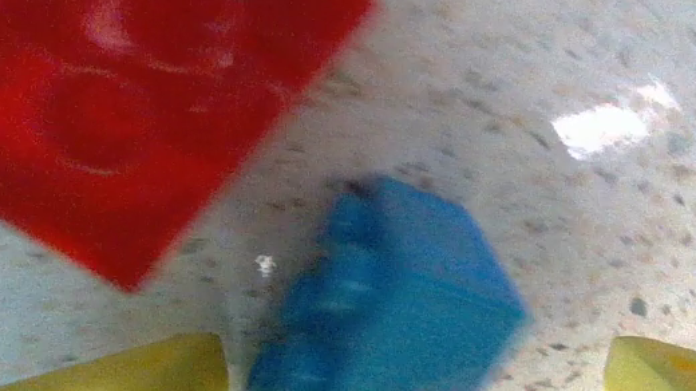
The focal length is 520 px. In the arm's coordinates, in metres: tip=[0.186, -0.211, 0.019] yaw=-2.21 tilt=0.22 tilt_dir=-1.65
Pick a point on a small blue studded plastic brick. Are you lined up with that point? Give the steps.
Small blue studded plastic brick: at (380, 320)
Spot straight below the gripper: (413, 362)
Error right in the picture: about -0.008 m
Error up in the picture: about 0.025 m
Picture right, in the arm's axes = (cos(yaw), sin(yaw)) = (cos(-2.21), sin(-2.21)) = (-0.597, -0.803)
Picture up, in the arm's axes = (-sin(yaw), cos(yaw)) = (0.803, -0.597)
Move = error right * picture right + error up * picture up = -0.008 * (-0.597, -0.803) + 0.025 * (0.803, -0.597) = (0.025, -0.009) m
Goal = tip + move = (0.186, -0.211) + (0.025, -0.009) = (0.211, -0.220) m
Length of the move = sqrt(0.025^2 + (-0.009)^2) = 0.027 m
Lined up (within 0.02 m)? 0.027 >= 0.02, so no
